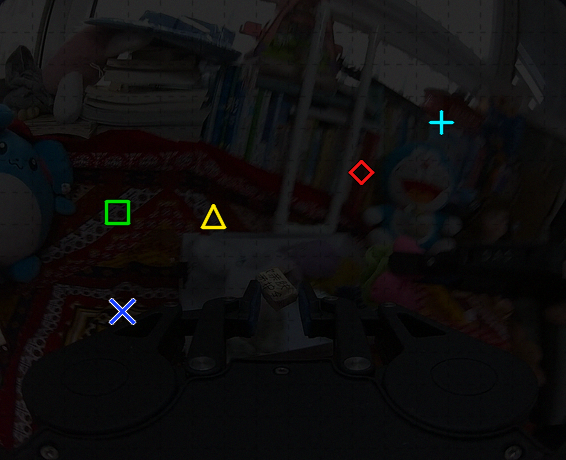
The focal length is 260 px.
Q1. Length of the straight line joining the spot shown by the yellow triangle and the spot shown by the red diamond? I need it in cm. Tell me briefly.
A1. Straight line: 32.6 centimetres.

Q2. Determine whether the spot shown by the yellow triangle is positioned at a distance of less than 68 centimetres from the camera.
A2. yes

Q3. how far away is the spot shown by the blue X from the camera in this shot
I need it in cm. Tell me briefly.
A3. Approximately 25.4 centimetres.

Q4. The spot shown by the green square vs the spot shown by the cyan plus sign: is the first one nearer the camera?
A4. yes

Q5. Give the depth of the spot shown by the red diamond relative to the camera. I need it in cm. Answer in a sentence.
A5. The spot shown by the red diamond sits about 55.0 centimetres away.

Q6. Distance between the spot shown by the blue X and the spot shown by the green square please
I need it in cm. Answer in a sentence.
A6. It comes to 17.6 centimetres.

